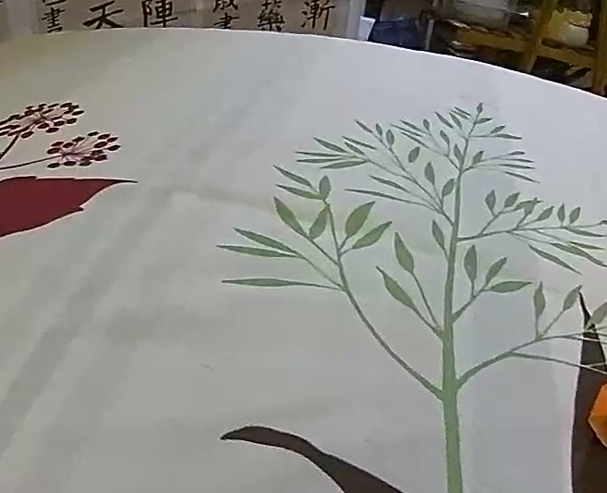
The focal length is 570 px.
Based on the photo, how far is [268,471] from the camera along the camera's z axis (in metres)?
0.142

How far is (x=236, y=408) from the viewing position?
0.520 ft

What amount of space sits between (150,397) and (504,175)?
8.91 inches

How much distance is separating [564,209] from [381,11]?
127.9 centimetres

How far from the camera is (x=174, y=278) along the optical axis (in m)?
0.204

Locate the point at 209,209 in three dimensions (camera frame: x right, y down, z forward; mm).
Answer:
(-40, -17, 243)

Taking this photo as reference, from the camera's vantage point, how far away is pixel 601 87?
1.231 meters

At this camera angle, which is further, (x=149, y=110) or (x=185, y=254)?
(x=149, y=110)

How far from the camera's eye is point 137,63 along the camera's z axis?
409mm

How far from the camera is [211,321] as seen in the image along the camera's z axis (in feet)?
0.613

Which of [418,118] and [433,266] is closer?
[433,266]

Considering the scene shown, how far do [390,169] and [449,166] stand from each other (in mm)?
36

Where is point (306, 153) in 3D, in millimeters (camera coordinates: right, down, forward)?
(2, -49, 294)

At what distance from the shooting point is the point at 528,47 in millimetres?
1175

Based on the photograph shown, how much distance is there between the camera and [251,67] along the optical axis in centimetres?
40.4

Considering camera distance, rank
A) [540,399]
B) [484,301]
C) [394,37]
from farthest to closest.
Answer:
[394,37] → [484,301] → [540,399]

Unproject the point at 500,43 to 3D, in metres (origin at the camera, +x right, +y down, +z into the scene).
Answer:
(0.439, -0.477, 1.179)

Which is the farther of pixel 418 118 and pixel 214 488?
pixel 418 118

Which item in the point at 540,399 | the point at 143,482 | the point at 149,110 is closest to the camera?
the point at 143,482

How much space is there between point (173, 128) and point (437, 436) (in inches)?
8.89

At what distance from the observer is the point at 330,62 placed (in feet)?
1.398

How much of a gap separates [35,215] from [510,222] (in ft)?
0.713

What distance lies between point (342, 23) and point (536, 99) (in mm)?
748
